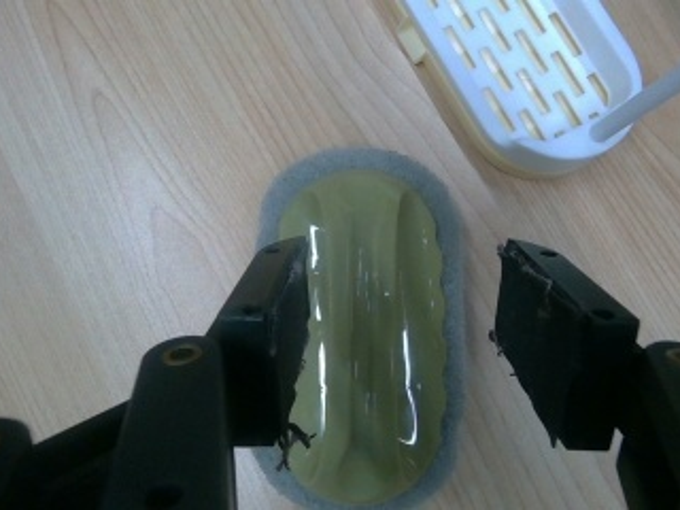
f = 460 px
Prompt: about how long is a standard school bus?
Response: a full-size school bus is usually around 35 to 40 feet long.

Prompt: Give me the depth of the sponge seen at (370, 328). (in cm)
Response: 15.0 centimetres

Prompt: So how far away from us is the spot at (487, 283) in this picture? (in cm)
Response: 19.3 centimetres

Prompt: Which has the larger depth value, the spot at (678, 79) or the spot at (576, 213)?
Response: the spot at (576, 213)

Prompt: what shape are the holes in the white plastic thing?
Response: narrow elongated slots

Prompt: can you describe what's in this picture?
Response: a black robot gripper is over a green-handled scrubber with a grey pad on a light wood-grain surface, with part of a white and cream slotted plastic item in the top right corner.

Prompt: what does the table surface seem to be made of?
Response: light wood or wood-look laminate

